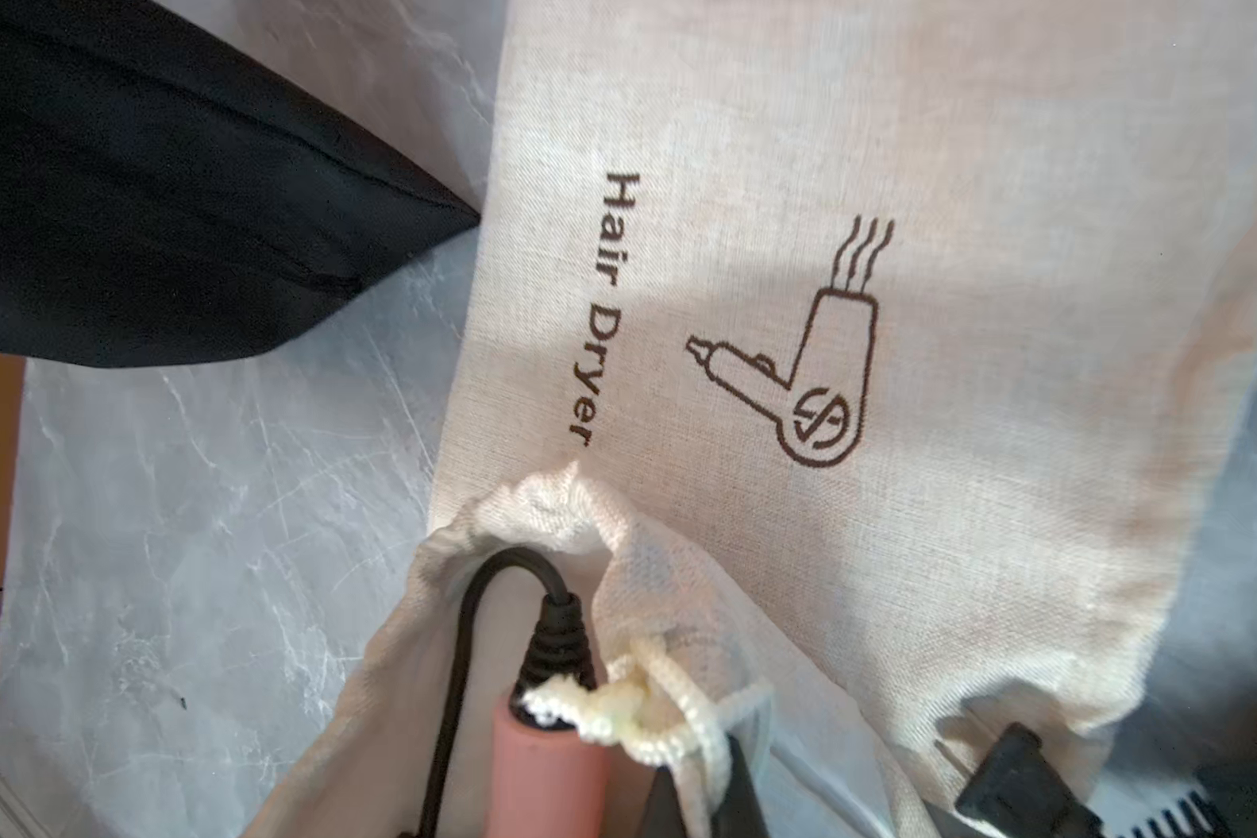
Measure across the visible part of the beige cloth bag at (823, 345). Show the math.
True span ≈ 23.7 cm
Edge pixels: (473, 290), (1239, 412)
Span in the image = sqrt((1239 - 473)^2 + (412 - 290)^2) = 776 px
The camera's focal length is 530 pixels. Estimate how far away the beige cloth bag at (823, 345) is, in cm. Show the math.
Distance = focal length * true span / span in the image = 530 * 23.7 / 776 = 16.2 cm
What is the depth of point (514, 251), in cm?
20.1
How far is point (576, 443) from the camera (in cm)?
20.0
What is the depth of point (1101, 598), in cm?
13.9
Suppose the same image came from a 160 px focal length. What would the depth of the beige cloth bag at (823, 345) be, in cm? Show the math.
Distance = focal length * true span / span in the image = 160 * 23.7 / 776 = 4.9 cm
